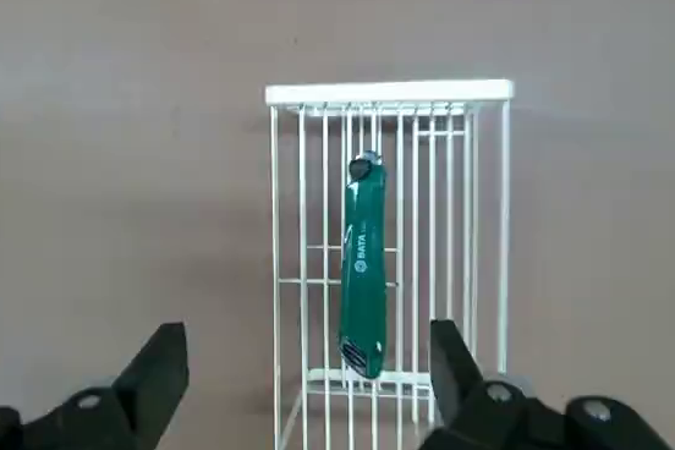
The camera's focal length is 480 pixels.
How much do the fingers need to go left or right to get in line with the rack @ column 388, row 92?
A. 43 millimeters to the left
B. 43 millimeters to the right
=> B
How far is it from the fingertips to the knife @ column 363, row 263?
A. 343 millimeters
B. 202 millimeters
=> B
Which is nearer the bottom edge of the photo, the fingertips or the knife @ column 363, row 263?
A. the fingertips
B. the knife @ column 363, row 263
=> A
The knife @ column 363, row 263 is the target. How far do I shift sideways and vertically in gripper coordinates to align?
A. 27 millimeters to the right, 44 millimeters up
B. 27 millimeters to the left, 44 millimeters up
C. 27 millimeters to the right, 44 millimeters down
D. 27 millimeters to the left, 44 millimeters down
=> C
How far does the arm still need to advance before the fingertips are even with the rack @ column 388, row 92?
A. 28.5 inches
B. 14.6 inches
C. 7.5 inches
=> C
